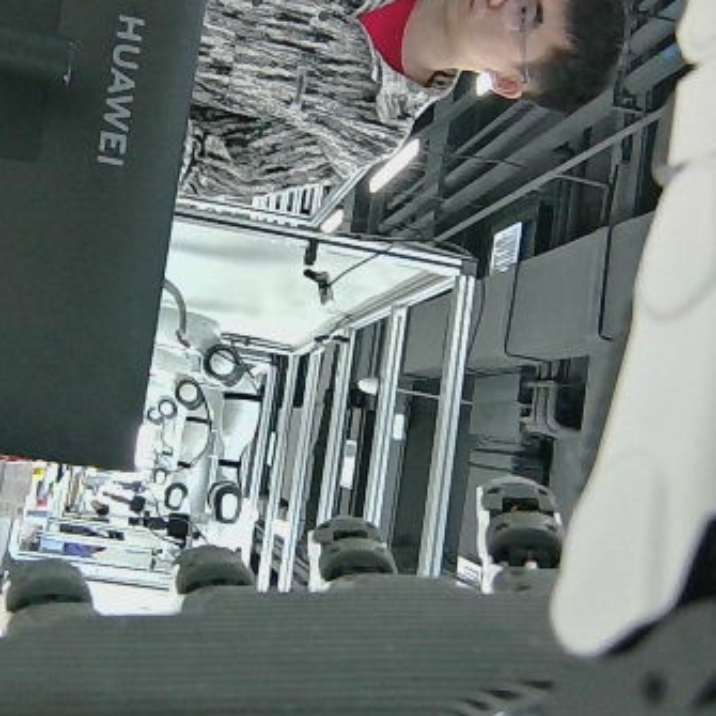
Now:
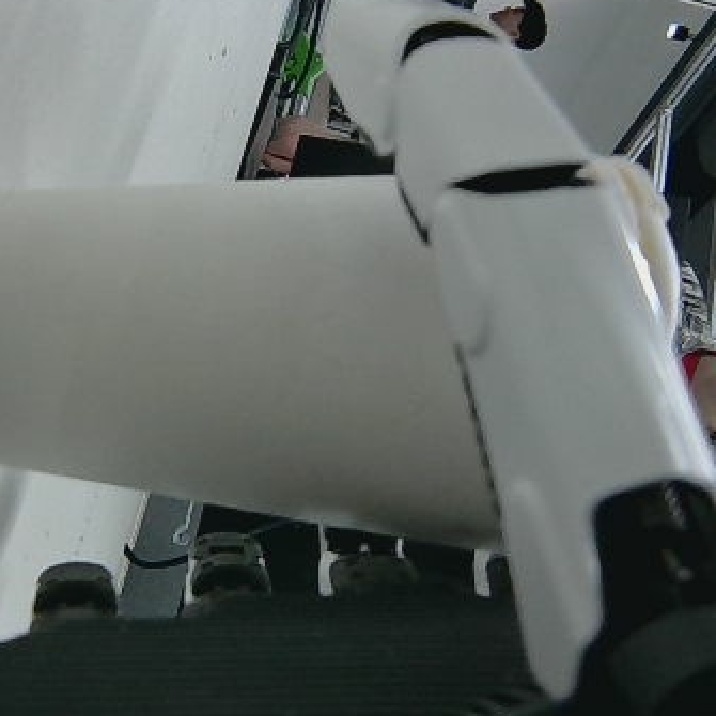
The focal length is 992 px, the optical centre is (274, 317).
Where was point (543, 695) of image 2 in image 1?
on the gripper
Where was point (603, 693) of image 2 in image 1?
on the gripper
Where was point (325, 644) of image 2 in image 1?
on the gripper
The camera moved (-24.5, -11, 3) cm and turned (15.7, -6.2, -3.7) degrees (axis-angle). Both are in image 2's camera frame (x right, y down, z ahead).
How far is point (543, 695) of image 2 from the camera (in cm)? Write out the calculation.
Same point in image 1: it moves with the camera, so can't triangulate
Estimated depth: about 10.0 cm
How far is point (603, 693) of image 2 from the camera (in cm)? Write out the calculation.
Same point in image 1: it moves with the camera, so can't triangulate
Estimated depth: about 8.6 cm
